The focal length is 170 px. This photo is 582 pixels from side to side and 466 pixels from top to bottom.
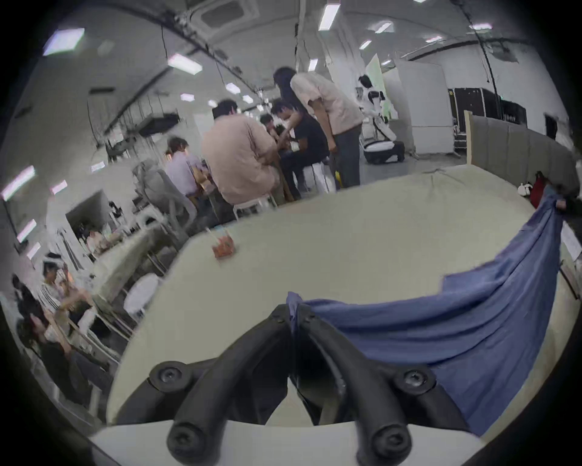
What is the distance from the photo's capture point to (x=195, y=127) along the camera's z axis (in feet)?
14.55

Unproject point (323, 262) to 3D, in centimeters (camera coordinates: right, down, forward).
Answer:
(9.5, 8.5, 49.8)

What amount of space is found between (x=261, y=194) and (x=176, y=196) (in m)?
0.71

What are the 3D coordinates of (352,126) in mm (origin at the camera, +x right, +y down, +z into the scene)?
(403, -709, 959)

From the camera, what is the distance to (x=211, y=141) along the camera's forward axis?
996mm

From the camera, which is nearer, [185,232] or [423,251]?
[423,251]

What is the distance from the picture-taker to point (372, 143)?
238.1 cm

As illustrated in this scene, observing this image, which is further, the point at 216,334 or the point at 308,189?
the point at 308,189

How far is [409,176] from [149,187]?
178.7 cm

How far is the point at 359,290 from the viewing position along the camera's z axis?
383 millimetres

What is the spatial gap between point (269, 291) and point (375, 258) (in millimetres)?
315

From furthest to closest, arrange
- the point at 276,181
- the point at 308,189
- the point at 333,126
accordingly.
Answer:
the point at 308,189 > the point at 276,181 > the point at 333,126

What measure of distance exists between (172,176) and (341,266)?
61.47 inches

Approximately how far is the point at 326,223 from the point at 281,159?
52.96 inches

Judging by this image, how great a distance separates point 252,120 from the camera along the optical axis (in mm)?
1021

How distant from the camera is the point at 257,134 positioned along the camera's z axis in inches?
41.06

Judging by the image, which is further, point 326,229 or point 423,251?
point 326,229

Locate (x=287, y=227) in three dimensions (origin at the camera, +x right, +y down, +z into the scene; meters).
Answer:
(-0.018, -0.028, 0.732)

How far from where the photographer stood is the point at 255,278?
0.53 metres

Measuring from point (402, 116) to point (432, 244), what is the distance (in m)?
3.17

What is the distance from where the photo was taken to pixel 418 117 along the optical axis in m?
1.91

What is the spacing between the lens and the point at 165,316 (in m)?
0.49

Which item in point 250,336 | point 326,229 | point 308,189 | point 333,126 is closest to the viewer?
point 250,336
